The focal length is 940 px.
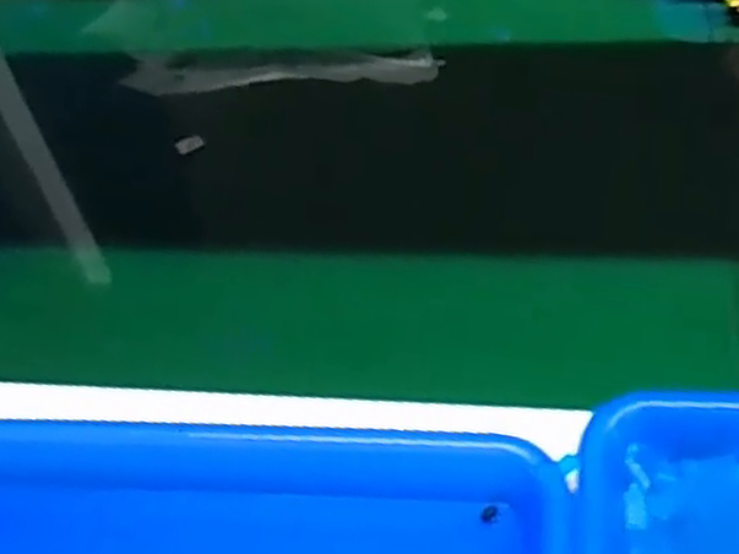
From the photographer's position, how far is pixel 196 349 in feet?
3.908

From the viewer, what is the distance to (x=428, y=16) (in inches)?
31.67

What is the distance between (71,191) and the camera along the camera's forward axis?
100.1 centimetres

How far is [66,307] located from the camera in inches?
42.01

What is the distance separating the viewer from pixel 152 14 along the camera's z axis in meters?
0.817

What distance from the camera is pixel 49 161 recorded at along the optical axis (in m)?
0.974

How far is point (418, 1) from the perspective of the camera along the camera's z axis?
798mm

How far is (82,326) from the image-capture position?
1.091m
